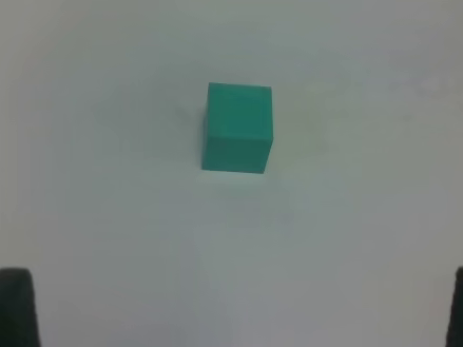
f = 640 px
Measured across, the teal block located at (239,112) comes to 3.9 centimeters.
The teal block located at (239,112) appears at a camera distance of 37.8 centimeters.
